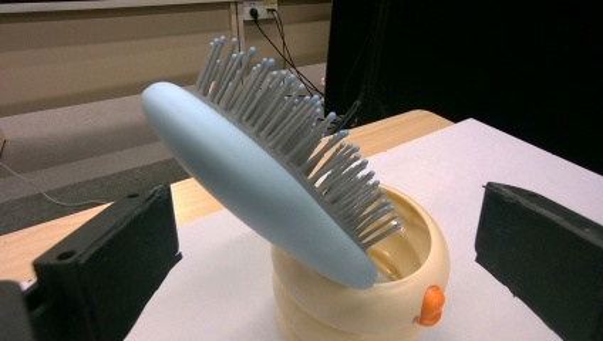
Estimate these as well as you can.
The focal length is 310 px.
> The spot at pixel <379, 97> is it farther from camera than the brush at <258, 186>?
Yes.
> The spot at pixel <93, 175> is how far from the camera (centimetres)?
142
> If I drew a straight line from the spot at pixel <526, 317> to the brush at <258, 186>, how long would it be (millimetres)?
275
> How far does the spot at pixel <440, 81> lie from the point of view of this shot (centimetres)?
111
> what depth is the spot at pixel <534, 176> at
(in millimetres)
399
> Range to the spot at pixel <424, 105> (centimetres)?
121
